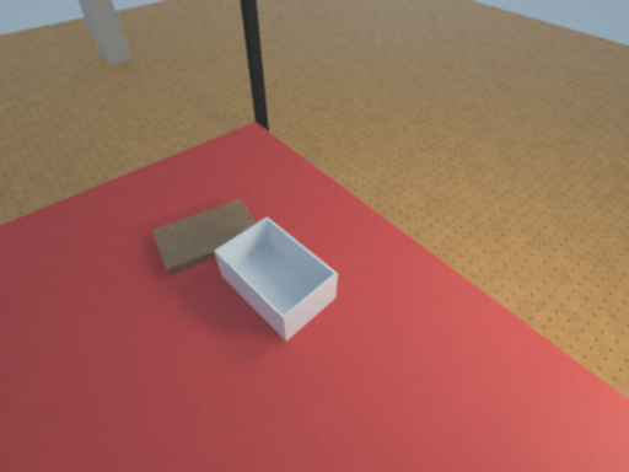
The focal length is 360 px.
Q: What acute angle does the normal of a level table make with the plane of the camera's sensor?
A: 48 deg
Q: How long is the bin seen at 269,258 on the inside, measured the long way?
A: 221mm
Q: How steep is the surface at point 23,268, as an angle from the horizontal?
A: 0 deg
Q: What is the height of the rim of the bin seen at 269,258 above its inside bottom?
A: 90mm
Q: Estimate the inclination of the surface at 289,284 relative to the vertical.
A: 90 deg
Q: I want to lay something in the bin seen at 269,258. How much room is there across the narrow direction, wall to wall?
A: 140mm
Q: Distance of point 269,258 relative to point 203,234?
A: 183mm
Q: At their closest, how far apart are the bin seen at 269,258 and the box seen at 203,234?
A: 24mm
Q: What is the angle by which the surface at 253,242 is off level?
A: 90 deg
